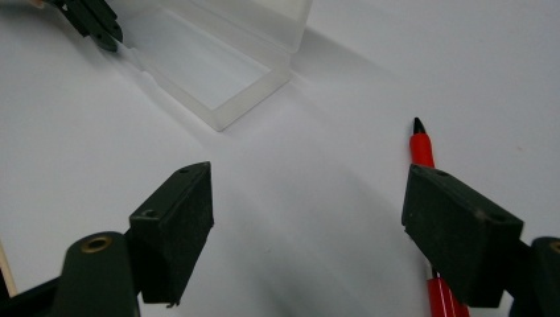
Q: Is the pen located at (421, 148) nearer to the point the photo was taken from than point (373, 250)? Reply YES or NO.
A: NO
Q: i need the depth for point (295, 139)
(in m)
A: ~0.18 m
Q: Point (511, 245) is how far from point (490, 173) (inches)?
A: ~5 in
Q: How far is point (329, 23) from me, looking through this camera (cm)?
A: ~25 cm
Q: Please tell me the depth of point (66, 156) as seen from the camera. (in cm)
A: ~18 cm
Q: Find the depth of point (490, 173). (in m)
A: ~0.16 m
